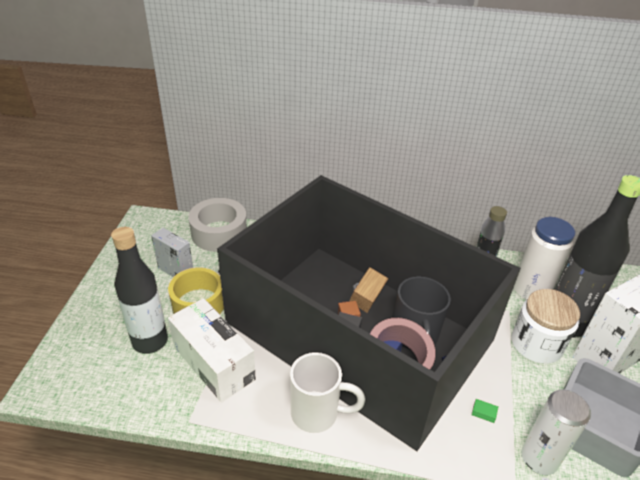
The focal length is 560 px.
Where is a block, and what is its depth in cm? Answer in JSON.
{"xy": [368, 289], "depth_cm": 96.6}
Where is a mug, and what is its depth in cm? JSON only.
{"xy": [422, 300], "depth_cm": 96.3}
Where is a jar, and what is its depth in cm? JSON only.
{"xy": [545, 326], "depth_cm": 87.2}
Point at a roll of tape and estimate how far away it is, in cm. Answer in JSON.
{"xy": [213, 215], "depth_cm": 115.9}
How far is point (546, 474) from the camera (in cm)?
77.3
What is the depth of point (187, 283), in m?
1.003
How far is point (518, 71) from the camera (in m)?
1.150
